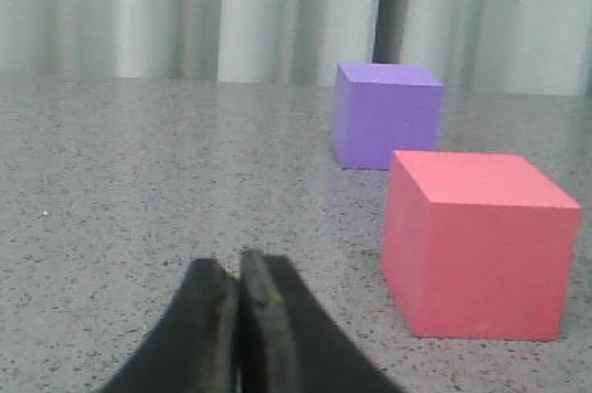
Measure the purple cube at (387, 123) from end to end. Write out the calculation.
Physical span ≈ 7.2 cm
Endpoints: (385, 167), (390, 64)
Apparent span = √((390 − 385)² + (167 − 64)²) = 103 px
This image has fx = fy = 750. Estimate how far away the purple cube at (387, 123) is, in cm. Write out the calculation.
Distance from the camera = focal length × physical span ÷ apparent span = 750 × 7.2 ÷ 103 = 52.4 cm
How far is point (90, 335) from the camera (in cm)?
29.7
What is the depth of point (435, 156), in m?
0.34
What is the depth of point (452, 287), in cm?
30.4
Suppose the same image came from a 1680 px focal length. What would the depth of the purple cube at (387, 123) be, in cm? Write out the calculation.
Distance from the camera = focal length × physical span ÷ apparent span = 1680 × 7.2 ÷ 103 = 117.4 cm
